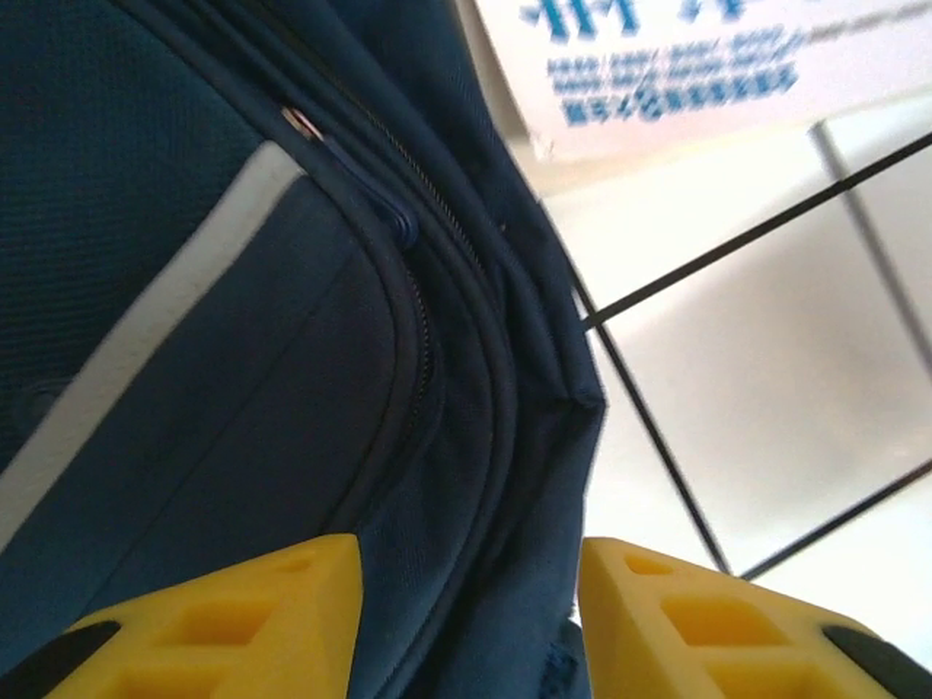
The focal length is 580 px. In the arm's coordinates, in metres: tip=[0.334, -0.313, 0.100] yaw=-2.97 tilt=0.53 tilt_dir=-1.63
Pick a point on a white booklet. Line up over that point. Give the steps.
White booklet: at (609, 76)
Going straight down, the gripper lands at: (446, 509)
Error right in the image ≈ 0.046 m
Error up in the image ≈ 0.115 m
Image right, in the arm's axes = (cos(yaw), sin(yaw)) = (cos(-2.97), sin(-2.97)) = (-0.985, -0.171)
Image up, in the arm's axes = (-sin(yaw), cos(yaw)) = (0.171, -0.985)
Move = error right × image right + error up × image up = 0.046 × (-0.985, -0.171) + 0.115 × (0.171, -0.985) = (-0.026, -0.121) m
New position = tip + move = (0.334, -0.313) + (-0.026, -0.121) = (0.308, -0.434) m
Distance to move = √((-0.026)² + (-0.121)²) = 0.124 m
Lined up to begin with (within 0.02 m)? 0.124 ≥ 0.02, so no
